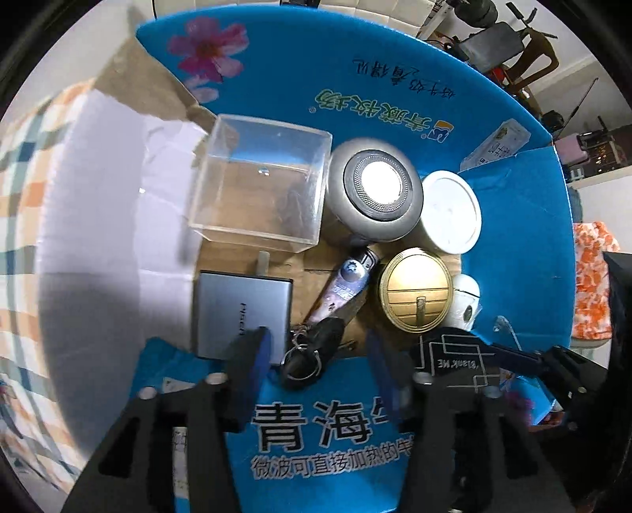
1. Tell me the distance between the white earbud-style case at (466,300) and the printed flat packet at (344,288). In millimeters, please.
104 mm
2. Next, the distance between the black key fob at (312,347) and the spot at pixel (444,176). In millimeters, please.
Close to 155 mm.
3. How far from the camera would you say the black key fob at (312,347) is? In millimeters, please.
Somewhere near 137 mm.
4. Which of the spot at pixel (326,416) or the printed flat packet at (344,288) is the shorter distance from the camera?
The spot at pixel (326,416) is nearer.
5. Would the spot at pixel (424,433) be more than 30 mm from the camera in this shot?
Yep
